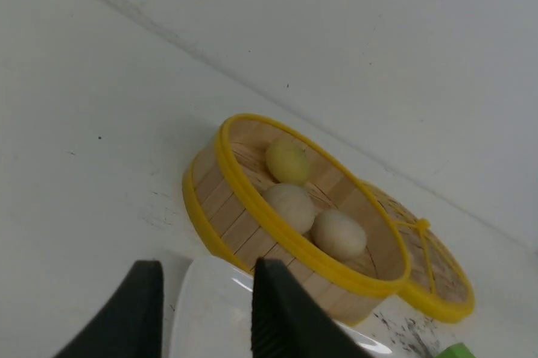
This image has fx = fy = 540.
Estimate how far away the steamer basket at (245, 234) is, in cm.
49.1
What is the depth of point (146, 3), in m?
0.781
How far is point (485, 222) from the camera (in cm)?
106.0
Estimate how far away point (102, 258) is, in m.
0.381
